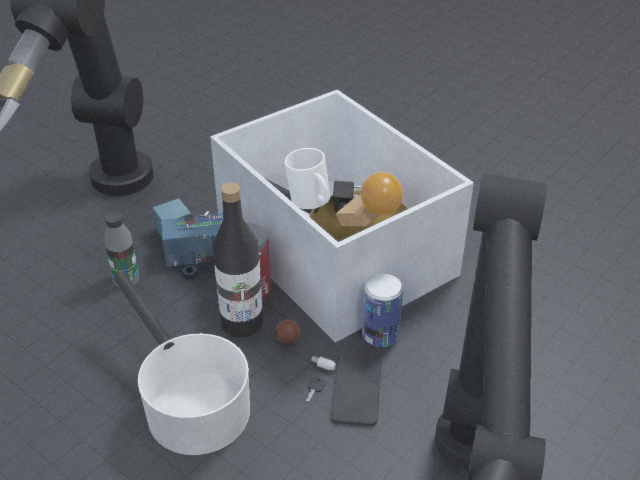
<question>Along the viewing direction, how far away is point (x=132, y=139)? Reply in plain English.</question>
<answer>The estimated depth of point (x=132, y=139) from the camera is 1.8 meters.</answer>
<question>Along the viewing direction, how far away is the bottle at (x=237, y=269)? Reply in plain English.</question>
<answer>The estimated depth of the bottle at (x=237, y=269) from the camera is 1.4 meters.</answer>
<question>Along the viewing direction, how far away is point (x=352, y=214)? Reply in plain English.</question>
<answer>The estimated depth of point (x=352, y=214) from the camera is 1.5 meters.</answer>
